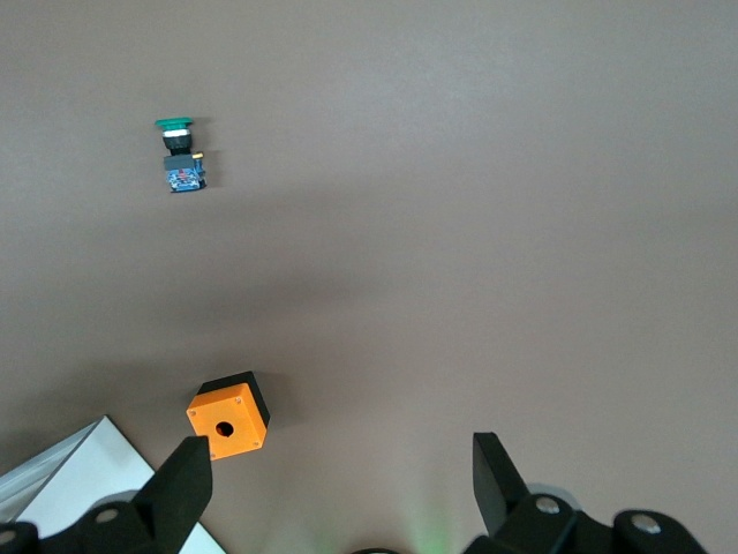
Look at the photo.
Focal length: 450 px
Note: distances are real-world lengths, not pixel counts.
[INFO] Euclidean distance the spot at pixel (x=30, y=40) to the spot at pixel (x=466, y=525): 85 cm
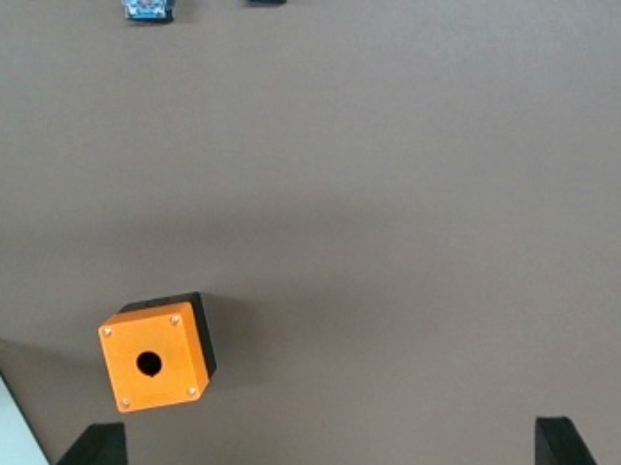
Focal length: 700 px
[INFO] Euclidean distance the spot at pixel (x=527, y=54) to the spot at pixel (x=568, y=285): 21 cm
